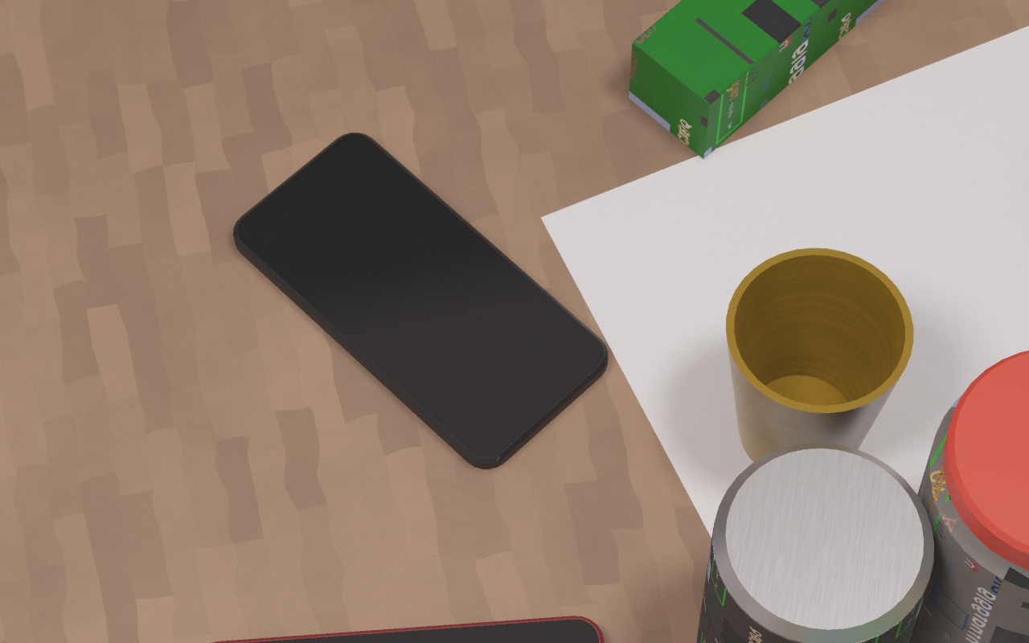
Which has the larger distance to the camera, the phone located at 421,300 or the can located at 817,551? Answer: phone
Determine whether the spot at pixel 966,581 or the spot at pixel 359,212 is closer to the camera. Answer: spot at pixel 966,581
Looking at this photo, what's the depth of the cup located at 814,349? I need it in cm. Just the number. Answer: 104.8
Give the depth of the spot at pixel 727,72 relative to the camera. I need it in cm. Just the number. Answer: 108.5
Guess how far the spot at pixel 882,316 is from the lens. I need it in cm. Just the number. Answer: 100.7
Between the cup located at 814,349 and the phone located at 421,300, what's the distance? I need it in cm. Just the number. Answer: 15.5
